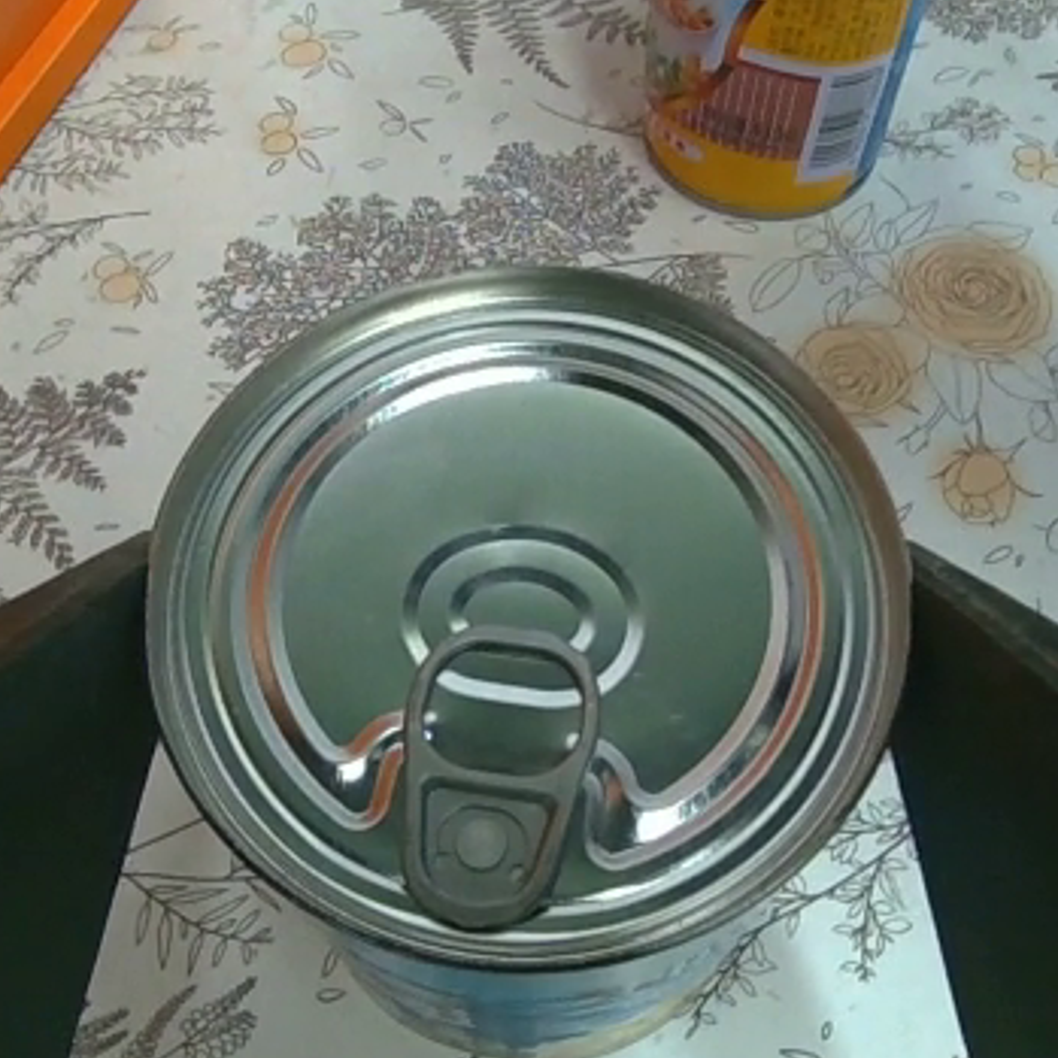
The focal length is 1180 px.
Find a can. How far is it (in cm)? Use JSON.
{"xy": [525, 632], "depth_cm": 11.4}
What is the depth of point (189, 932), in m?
0.213
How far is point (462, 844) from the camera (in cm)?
10.2
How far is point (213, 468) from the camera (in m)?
0.123
